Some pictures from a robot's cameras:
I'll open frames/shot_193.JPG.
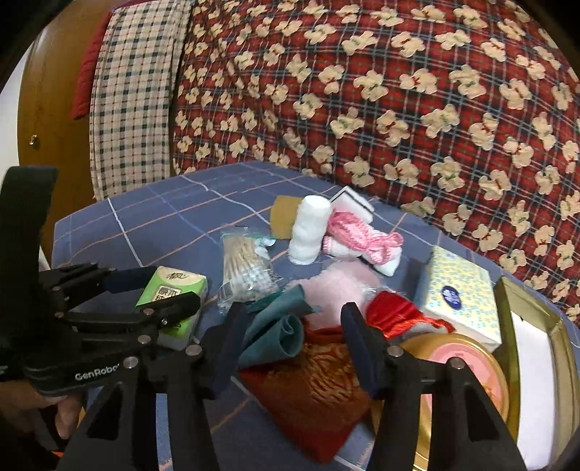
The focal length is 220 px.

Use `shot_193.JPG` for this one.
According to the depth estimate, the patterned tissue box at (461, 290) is 0.166 m from the camera.
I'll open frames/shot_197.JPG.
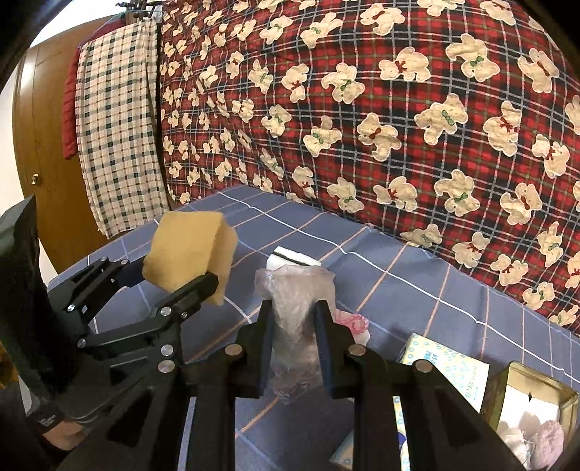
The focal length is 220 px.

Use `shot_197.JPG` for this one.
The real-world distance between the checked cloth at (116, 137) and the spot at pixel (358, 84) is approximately 0.912 m.
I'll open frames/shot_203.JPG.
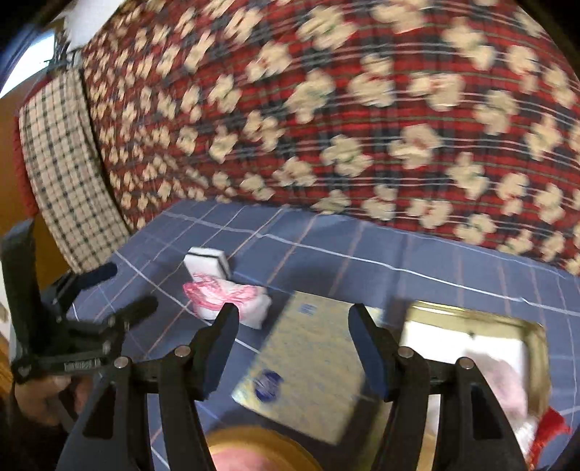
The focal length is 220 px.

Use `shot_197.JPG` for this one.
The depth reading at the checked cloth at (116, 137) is 0.607 m.
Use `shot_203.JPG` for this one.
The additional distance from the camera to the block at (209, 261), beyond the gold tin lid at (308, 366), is 0.112 m.
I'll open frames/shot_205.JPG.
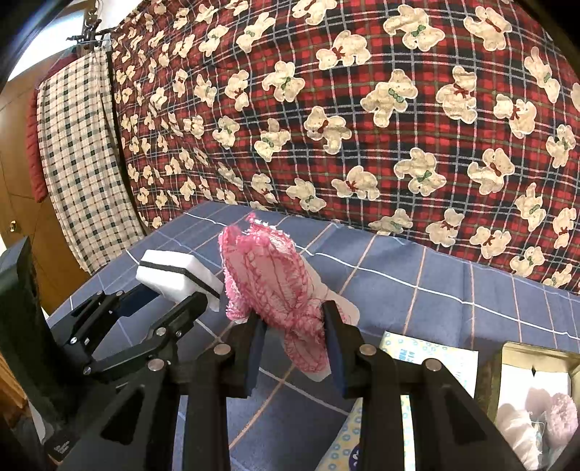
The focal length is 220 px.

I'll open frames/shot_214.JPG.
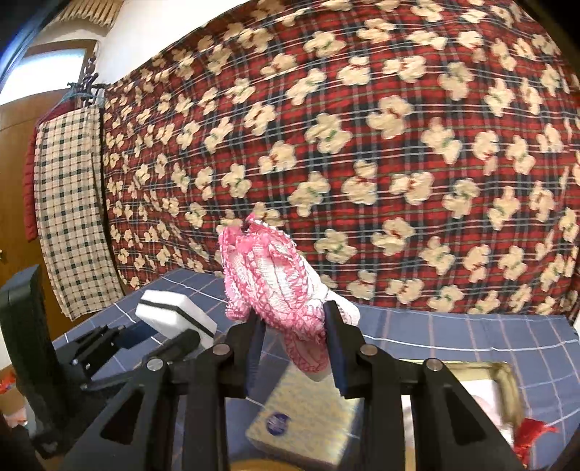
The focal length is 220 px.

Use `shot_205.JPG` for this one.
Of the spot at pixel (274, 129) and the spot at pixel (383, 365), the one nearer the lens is the spot at pixel (383, 365).
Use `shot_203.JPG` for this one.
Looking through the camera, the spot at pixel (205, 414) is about 0.175 m away.
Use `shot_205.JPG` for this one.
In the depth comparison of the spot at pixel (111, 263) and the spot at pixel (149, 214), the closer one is the spot at pixel (111, 263).
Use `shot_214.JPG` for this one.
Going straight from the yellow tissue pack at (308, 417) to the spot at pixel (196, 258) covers 0.561 m.
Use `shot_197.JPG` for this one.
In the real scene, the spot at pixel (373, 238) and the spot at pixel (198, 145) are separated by 0.631 m, point to point.
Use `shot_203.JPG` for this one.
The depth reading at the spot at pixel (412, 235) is 0.346 m.
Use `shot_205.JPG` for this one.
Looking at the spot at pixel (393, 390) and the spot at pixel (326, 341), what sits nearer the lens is the spot at pixel (393, 390).
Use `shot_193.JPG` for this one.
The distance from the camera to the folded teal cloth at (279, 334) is 0.116 m.
